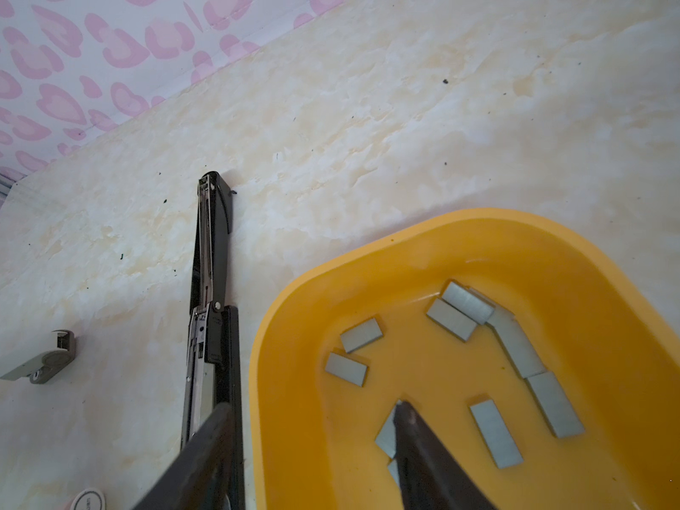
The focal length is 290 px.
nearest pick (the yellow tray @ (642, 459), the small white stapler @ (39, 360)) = The yellow tray.
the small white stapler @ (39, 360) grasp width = 4.5 centimetres.
